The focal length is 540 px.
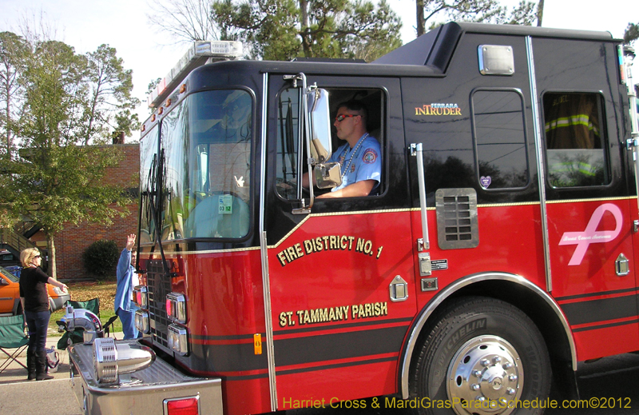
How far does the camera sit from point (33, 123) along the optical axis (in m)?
16.0

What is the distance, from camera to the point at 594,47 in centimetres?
421

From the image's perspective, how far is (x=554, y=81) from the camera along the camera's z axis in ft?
13.3

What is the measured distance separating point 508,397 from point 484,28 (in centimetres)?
261

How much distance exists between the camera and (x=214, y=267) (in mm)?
3176

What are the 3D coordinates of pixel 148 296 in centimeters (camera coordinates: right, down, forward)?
(-134, 70, 420)

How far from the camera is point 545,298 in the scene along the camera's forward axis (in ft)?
12.4

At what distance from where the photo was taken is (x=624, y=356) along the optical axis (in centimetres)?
653

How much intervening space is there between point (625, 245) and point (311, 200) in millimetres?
2598

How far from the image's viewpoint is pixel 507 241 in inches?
148

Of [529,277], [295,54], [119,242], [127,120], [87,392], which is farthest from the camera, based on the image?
[127,120]

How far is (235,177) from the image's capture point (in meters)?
3.27

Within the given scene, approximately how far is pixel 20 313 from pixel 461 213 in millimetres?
11635

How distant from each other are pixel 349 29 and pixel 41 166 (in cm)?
1020

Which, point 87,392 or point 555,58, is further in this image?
point 555,58

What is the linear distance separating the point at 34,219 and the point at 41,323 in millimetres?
11293

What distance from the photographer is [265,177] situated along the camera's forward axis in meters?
3.27

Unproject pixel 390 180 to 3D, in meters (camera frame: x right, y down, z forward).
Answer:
(0.47, -0.18, 3.56)

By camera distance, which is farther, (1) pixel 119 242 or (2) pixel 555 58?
(1) pixel 119 242

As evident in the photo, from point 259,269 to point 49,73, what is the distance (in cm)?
1599

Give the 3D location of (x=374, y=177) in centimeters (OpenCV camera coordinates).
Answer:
(37, -20, 358)

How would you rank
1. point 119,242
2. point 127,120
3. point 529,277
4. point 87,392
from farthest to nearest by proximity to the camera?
point 127,120 → point 119,242 → point 529,277 → point 87,392
